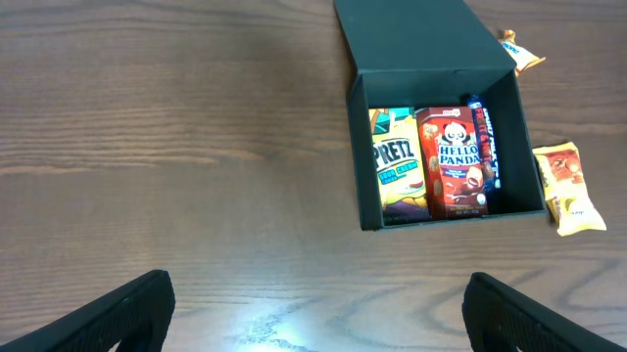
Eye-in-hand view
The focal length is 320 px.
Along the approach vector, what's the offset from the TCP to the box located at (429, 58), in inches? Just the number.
13.5
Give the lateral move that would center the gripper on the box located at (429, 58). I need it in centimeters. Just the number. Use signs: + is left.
-13.9
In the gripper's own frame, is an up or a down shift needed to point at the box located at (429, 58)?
up
